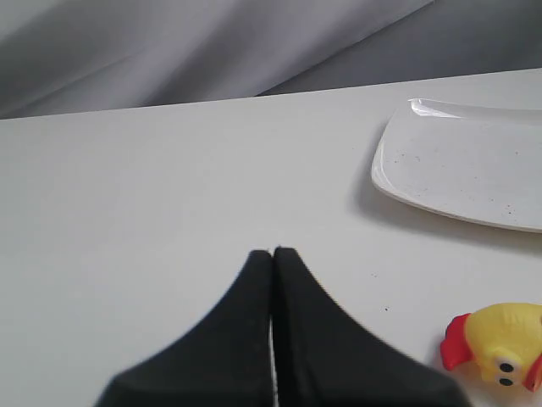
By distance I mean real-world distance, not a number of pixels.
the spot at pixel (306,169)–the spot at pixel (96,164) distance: 0.268 m
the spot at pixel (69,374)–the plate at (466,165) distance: 0.406 m
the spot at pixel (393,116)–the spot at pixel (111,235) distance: 0.361 m
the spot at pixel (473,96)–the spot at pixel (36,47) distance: 0.756 m
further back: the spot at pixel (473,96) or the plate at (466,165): the spot at pixel (473,96)
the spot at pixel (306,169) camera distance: 0.475 m
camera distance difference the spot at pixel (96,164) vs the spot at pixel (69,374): 0.242 m
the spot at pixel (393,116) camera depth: 0.531 m
